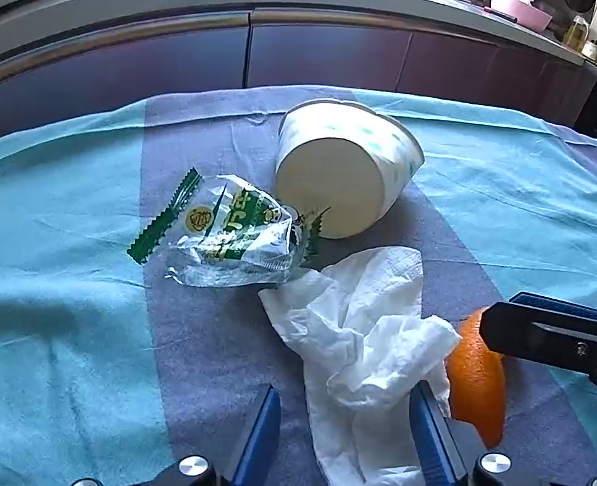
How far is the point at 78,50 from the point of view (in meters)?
0.372

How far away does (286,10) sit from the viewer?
19.42 inches

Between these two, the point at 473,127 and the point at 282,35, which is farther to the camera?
the point at 282,35

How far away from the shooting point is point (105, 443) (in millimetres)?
105

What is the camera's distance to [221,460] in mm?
80

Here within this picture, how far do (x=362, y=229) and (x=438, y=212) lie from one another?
6.7 cm

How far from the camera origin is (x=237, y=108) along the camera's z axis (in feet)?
0.883

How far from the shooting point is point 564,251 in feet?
0.696

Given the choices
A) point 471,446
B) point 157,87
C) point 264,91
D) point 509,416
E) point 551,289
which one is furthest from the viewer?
point 157,87

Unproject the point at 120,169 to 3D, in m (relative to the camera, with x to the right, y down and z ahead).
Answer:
(-0.108, -0.047, 0.211)

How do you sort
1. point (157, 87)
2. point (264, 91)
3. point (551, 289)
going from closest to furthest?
point (551, 289) → point (264, 91) → point (157, 87)

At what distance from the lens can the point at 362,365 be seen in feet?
0.364

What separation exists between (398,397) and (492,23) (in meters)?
0.953

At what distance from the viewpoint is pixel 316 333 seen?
0.122 metres

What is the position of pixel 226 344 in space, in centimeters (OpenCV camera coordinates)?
(-2.8, 3.8, 14.0)

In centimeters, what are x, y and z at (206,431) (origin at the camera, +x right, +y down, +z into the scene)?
(-3.3, 6.2, 11.4)

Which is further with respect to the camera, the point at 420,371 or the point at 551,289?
the point at 551,289

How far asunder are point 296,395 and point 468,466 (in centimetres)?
7.1

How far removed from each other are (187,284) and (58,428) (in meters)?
0.080

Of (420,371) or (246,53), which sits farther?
(246,53)

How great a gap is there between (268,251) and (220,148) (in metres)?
0.117

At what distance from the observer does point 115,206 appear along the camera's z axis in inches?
7.39

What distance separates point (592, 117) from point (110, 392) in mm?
1689
